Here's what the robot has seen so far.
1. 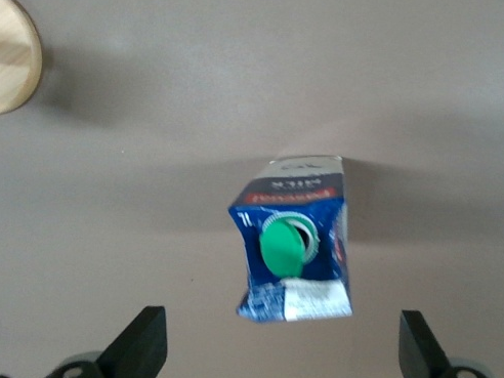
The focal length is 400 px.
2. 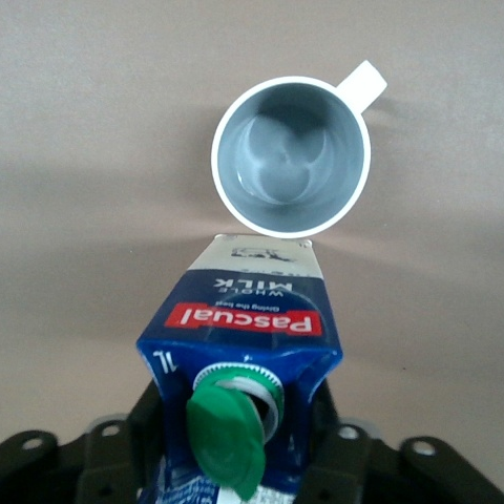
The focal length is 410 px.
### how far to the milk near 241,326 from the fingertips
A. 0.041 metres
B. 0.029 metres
A

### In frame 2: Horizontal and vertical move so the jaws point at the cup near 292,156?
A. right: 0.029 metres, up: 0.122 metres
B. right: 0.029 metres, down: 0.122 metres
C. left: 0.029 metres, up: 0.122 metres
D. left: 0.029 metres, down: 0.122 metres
A

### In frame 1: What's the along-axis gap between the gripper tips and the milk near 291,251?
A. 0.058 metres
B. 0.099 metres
A

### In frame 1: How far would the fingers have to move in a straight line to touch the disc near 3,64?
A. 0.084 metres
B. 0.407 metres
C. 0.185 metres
B

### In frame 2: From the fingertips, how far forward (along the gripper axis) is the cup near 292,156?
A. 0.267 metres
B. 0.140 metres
B

